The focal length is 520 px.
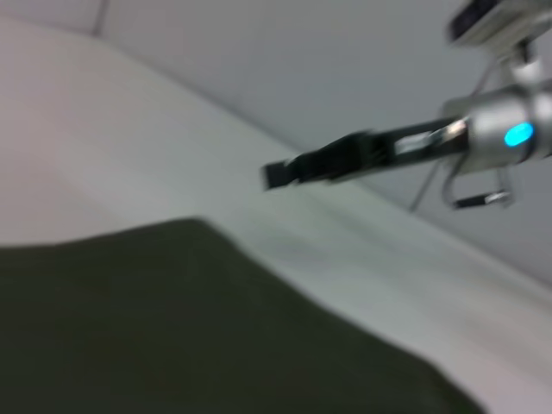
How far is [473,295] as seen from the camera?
58.6 cm

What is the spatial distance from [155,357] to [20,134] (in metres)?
0.317

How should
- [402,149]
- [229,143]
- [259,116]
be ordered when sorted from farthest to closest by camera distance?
1. [259,116]
2. [229,143]
3. [402,149]

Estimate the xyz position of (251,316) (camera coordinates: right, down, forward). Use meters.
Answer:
(-0.013, 0.074, 0.364)

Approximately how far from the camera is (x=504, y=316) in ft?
1.848

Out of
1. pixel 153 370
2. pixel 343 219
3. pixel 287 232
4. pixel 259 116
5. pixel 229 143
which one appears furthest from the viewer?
pixel 259 116

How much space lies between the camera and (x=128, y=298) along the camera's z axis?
1.073 ft

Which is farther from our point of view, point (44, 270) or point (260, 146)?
point (260, 146)

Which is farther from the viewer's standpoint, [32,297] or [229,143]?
[229,143]

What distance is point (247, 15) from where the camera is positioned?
958mm

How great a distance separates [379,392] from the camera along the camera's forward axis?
0.339 metres

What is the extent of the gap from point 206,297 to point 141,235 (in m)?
0.084

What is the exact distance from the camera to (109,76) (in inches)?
34.15

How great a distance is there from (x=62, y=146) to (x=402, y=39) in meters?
0.548

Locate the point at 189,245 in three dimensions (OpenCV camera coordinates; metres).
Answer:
(-0.066, 0.028, 0.426)

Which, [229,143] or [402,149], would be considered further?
[229,143]

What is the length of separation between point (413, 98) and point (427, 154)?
17.96 inches

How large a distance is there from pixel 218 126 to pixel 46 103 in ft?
0.991

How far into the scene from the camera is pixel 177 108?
0.861 metres

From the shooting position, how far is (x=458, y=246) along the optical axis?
2.470 feet

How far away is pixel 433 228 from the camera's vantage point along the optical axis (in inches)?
31.01

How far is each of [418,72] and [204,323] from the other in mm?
619

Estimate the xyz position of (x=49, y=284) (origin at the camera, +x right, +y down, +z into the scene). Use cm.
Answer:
(-12.9, 4.3, 31.0)
